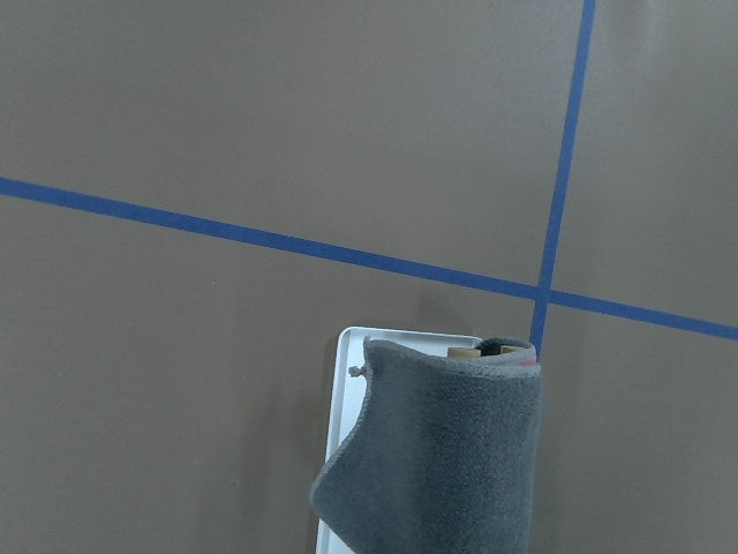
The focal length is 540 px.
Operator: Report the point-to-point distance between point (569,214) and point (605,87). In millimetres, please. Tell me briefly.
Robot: About 104 mm.
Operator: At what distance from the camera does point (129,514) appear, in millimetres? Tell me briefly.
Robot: Somewhere near 328 mm.
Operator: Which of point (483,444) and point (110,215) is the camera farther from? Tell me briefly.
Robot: Point (110,215), by depth.
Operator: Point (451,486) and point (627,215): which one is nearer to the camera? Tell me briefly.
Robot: point (451,486)
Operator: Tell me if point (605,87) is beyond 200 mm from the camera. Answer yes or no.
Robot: yes
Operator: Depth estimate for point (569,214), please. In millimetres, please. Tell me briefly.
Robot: Depth: 401 mm.
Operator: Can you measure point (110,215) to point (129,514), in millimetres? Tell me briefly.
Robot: About 184 mm.
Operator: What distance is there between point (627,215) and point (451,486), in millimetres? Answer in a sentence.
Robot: It comes to 275 mm.
